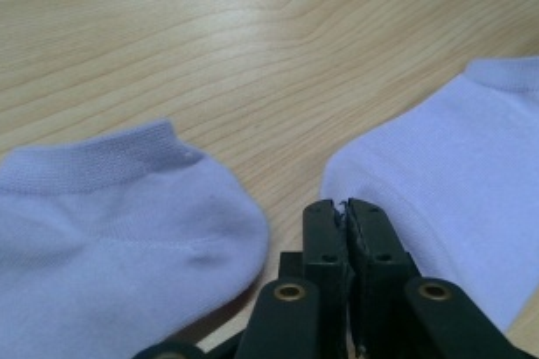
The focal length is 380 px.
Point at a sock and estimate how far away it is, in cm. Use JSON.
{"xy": [534, 144], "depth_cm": 16.4}
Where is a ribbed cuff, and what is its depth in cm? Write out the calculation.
Position in the image: (93, 163)
Endpoints: (84, 140), (94, 190)
Size in pixels = √((94 - 84)² + (190 - 140)²) = 51 px
Actual size ≈ 1.7 cm
Depth = focal length · actual size / size in pixels = 380 · 1.7 / 51 = 12.7 cm
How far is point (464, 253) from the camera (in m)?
0.126
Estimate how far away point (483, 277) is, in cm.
12.1
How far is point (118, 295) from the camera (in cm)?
10.9
